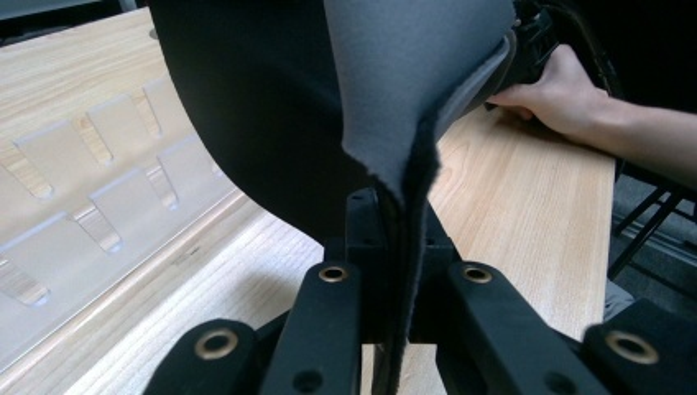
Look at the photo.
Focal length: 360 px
The z-distance from the camera to the point at [452, 186] is 30 cm.
The distance from the camera to the point at [520, 288] minus the distance to the point at [92, 292] comes out to 4 cm.
The z-distance from the camera to the point at [81, 254] is 18 cm.
In the real scene, the point at [92, 292] and the point at [520, 288] are separated by 26 cm, point to point.
From where the picture was taken, the point at [544, 188] is about 31 cm away.
The range from the camera to the point at [83, 265] is 18 cm.
